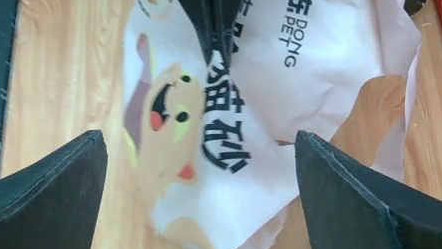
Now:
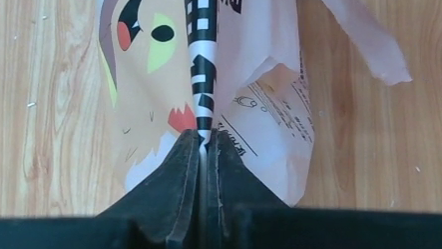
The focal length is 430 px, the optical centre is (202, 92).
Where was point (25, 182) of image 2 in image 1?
hidden
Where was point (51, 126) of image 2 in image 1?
hidden
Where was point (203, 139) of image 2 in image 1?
moved
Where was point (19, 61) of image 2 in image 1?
[56, 115]
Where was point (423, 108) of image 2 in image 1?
[365, 144]
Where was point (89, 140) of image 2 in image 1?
[113, 176]
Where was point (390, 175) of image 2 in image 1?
hidden
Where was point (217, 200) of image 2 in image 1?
on the gripper
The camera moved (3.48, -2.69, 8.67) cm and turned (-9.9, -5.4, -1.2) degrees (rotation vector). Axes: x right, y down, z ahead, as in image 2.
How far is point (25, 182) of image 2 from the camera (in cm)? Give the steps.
Same point in image 1: hidden, so can't triangulate
Depth: about 28.4 cm
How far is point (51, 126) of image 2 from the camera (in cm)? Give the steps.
Same point in image 1: hidden, so can't triangulate
Depth: about 28.9 cm
